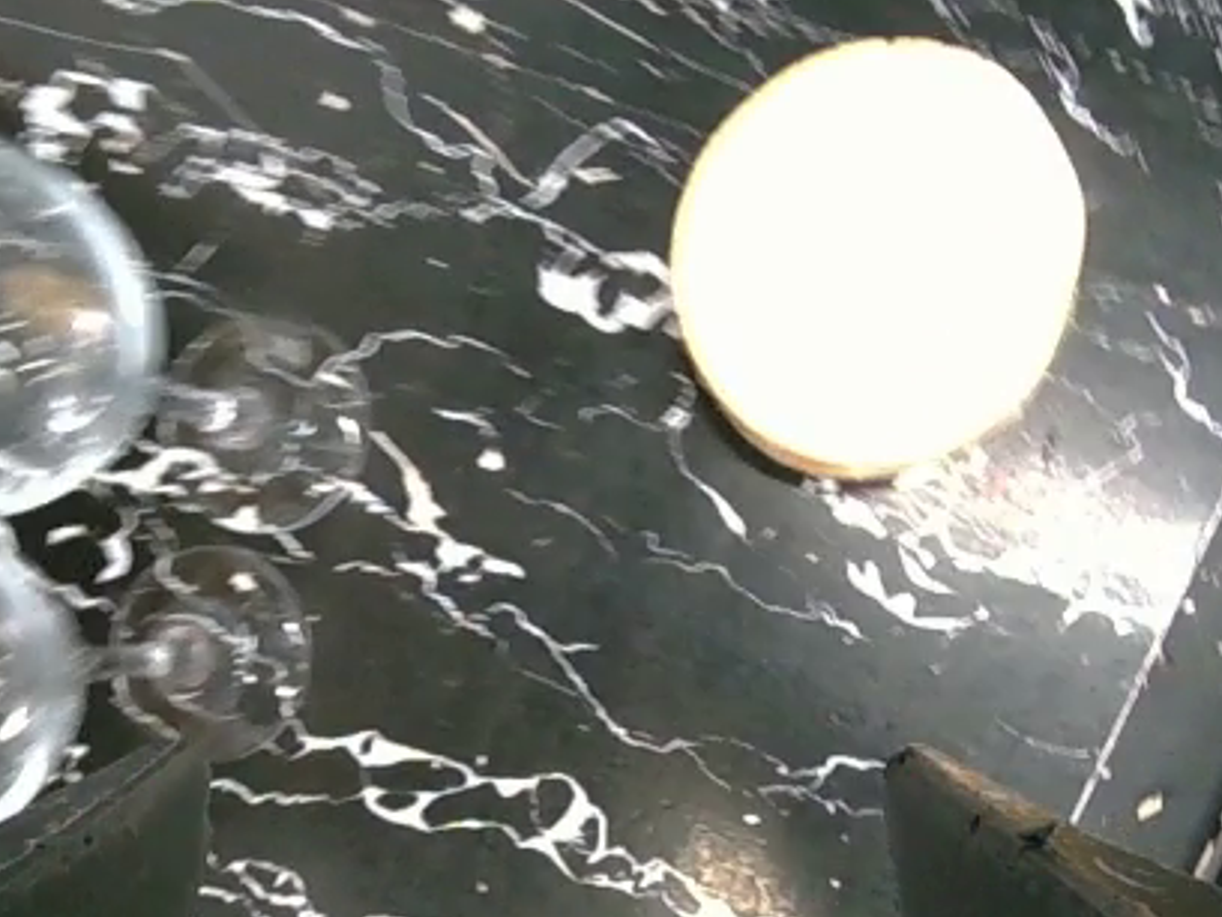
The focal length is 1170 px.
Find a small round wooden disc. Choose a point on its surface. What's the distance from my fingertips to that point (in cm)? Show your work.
Where the fingertips would meet: pixel (540, 774), depth: about 14.9 cm
Small round wooden disc: pixel (882, 214), depth: about 29.1 cm
Forward = object depth - fingertip depth = 29.1 - 14.9 = 14.2 cm
Right of the fingertips: about 8.4 cm
Down from the fingertips: about -12.1 cm
Total distance = sqrt(forward^2 + right^2 + down^2) = sqrt(14.2^2 + 8.4^2 + (-12.1)^2) = 20.5 cm
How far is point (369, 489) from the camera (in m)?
0.368
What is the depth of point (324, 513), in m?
0.371
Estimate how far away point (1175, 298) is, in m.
0.317
